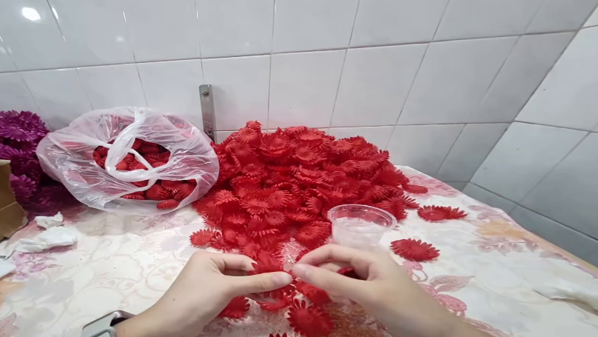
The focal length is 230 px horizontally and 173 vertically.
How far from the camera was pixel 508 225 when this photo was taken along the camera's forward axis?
441 mm

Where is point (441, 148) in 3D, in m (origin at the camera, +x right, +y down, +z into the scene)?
(0.341, -0.055, 0.765)

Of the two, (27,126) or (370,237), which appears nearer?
(370,237)

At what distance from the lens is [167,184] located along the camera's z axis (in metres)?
0.39

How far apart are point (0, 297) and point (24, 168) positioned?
309mm

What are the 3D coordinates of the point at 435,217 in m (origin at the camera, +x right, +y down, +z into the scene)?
(0.203, 0.106, 0.443)

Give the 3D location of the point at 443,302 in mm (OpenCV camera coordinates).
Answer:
(138, 179, 265)

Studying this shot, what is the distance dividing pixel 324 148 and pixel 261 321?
0.35 meters

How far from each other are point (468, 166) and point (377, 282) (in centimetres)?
71.6

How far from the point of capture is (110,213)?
0.34 metres

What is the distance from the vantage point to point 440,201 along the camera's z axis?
0.50 metres

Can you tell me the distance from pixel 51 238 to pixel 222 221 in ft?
0.83

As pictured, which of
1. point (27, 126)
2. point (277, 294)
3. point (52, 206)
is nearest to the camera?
point (277, 294)

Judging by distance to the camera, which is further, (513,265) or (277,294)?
(513,265)

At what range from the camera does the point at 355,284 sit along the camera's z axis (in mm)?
170

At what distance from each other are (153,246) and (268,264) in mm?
198

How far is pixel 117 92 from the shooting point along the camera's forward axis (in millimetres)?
503

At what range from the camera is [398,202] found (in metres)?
0.42

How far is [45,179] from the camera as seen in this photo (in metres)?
0.34

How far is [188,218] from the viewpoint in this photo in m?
0.35

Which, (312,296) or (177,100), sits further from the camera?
(177,100)

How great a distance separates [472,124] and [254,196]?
0.60 metres

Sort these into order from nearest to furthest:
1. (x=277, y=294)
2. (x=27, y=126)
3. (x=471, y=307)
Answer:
(x=277, y=294)
(x=471, y=307)
(x=27, y=126)
